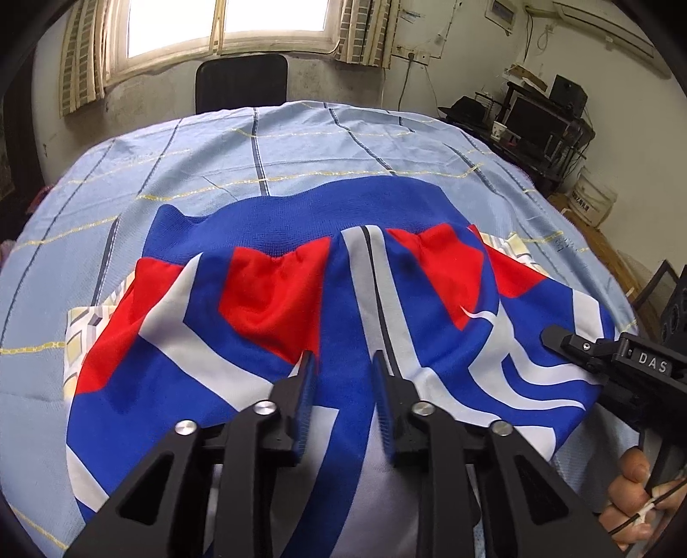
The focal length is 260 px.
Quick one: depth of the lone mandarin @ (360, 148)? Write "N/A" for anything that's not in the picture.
N/A
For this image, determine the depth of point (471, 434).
2.7 in
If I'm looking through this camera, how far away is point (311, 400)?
3.8 in
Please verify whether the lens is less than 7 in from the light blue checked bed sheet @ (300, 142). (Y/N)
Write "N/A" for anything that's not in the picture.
N
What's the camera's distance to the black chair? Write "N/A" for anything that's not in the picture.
32.6 in
